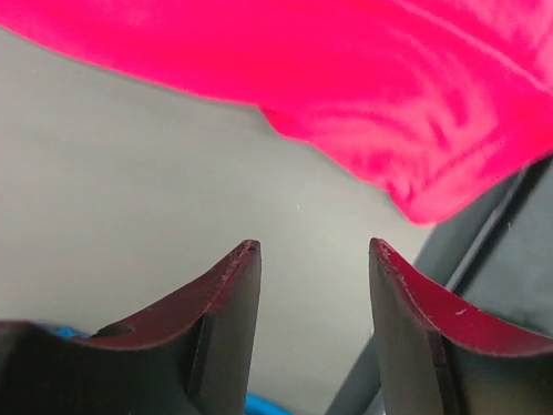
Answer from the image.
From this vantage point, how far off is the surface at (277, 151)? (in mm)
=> Around 229 mm
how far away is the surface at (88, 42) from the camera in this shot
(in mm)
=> Around 206 mm
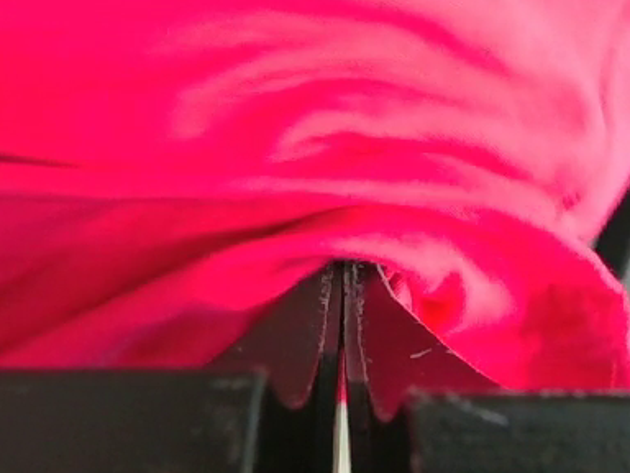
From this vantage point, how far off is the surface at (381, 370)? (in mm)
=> Around 80 mm
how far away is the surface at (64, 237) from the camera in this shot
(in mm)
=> Around 120 mm
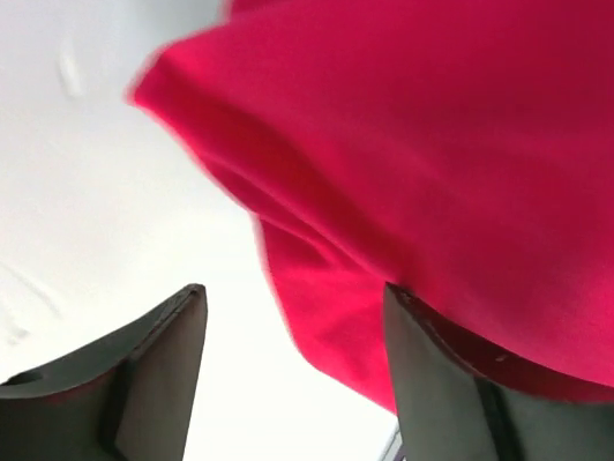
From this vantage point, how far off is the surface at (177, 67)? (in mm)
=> Around 127 mm
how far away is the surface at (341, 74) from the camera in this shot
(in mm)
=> Around 118 mm
